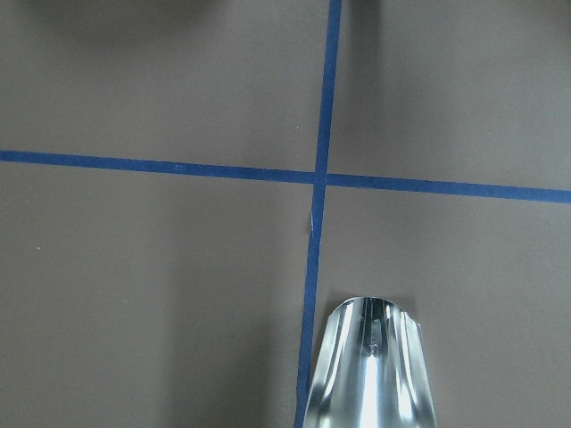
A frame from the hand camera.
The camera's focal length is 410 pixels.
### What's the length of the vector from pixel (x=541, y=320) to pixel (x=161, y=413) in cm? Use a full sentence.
Measured in 3D, the distance from pixel (x=541, y=320) to pixel (x=161, y=413) is 32.3 cm.

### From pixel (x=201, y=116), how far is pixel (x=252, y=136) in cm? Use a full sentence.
The distance from pixel (x=201, y=116) to pixel (x=252, y=136) is 4.8 cm.

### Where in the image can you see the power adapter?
This image doesn't seem to have a power adapter in it.

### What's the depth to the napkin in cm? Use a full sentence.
I don't see any napkin in this image.

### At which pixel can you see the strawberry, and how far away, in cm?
This image doesn't seem to have a strawberry in it.

